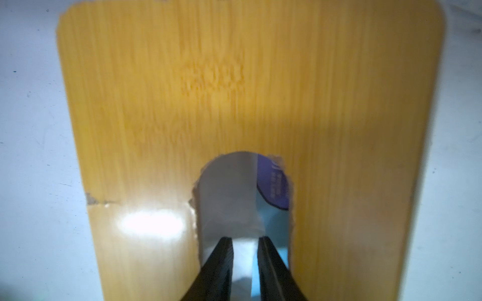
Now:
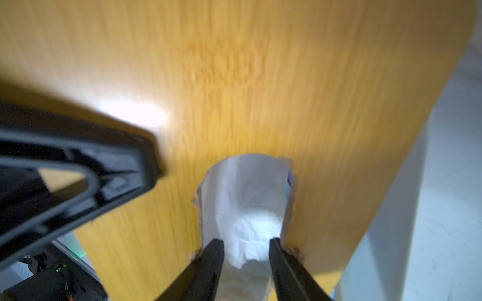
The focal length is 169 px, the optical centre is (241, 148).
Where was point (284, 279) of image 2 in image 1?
on the gripper
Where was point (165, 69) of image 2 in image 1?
moved
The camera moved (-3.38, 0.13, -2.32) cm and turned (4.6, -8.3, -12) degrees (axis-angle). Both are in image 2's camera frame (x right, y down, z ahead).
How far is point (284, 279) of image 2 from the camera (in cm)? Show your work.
In image 1: it moves with the camera, so can't triangulate
Depth ≈ 6.3 cm
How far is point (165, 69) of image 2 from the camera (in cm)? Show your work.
In image 1: it moved, so can't triangulate
Depth ≈ 4.9 cm
